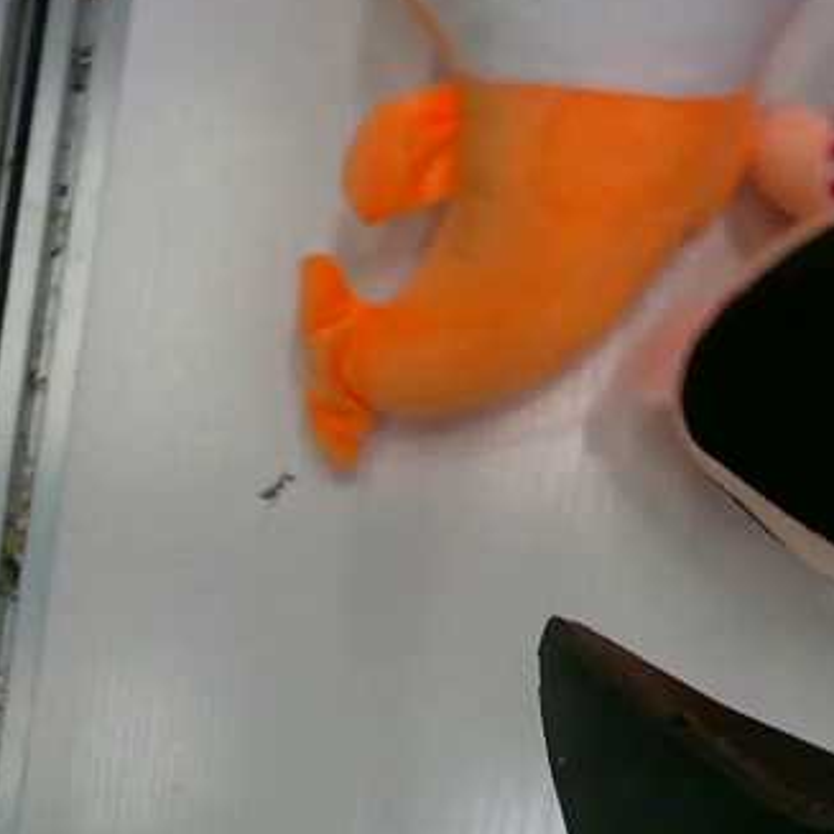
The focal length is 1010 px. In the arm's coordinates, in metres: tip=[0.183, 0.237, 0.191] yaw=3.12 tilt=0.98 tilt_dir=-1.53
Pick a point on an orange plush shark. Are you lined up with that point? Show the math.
Orange plush shark: pixel (608, 29)
Going straight down, the gripper lands at: (320, 638)
Error right in the picture ≈ 0.077 m
Error up in the picture ≈ 0.143 m
Picture right, in the arm's axes = (cos(yaw), sin(yaw)) = (cos(3.12), sin(3.12)) = (-1.000, 0.022)
Picture up, in the arm's axes = (-sin(yaw), cos(yaw)) = (-0.022, -1.000)
Move = error right × picture right + error up × picture up = 0.077 × (-1.000, 0.022) + 0.143 × (-0.022, -1.000) = (-0.080, -0.141) m
New position = tip + move = (0.183, 0.237) + (-0.080, -0.141) = (0.103, 0.096) m
Length of the move = √((-0.080)² + (-0.141)²) = 0.162 m
Lined up (within 0.02 m)? 0.162 ≥ 0.02, so no
